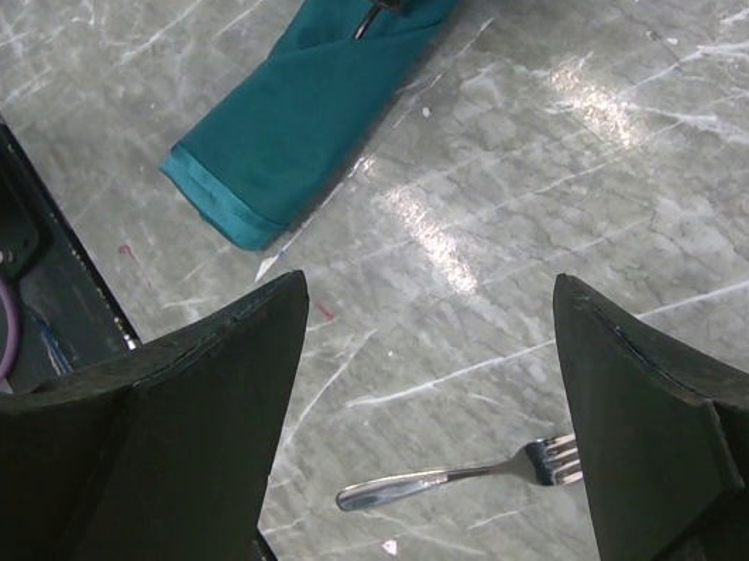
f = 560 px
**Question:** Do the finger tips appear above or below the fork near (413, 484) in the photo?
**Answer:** above

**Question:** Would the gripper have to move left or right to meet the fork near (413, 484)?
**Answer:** left

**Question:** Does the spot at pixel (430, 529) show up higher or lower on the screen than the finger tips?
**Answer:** lower

